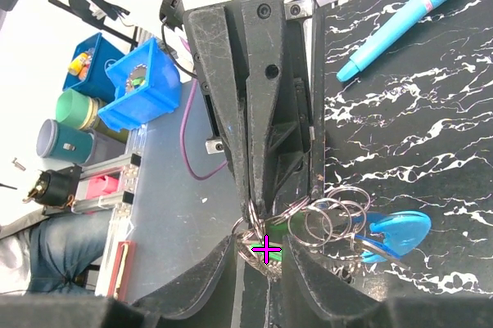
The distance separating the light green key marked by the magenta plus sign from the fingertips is 0.6 inches.
